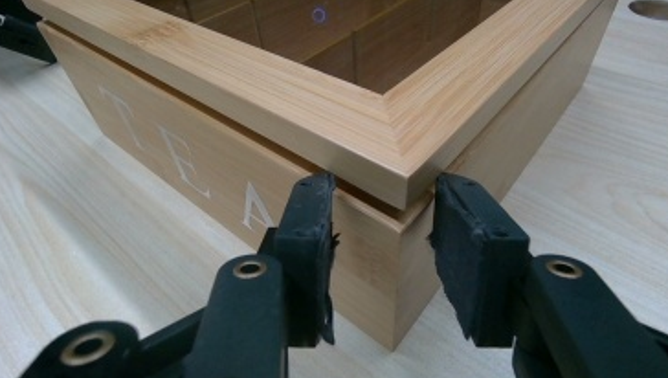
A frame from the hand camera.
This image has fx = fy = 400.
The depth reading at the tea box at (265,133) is 10.3cm.
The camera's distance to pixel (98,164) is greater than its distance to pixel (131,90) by 6.9cm.
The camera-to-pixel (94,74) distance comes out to 20.2cm.
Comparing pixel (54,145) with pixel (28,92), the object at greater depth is pixel (28,92).
